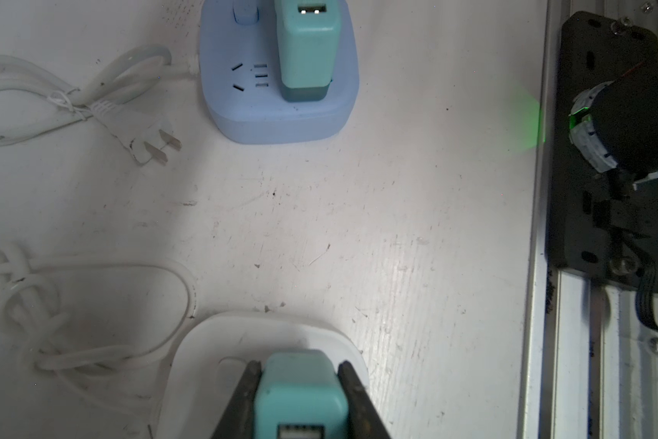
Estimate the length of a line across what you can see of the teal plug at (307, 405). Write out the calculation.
True size ≈ 2.6 cm
Edges: (254, 405), (347, 405)
Size in pixels = 347 − 254 = 93 px
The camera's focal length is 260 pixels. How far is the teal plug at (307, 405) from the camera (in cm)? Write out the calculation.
Distance from the camera = focal length × true size / size in pixels = 260 × 2.6 / 93 = 7.3 cm
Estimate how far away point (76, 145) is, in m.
0.173
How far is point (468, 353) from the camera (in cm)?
16.1
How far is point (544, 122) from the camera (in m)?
0.196
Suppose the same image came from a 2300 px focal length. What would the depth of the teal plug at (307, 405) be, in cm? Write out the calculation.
Distance from the camera = focal length × true size / size in pixels = 2300 × 2.6 / 93 = 64.3 cm
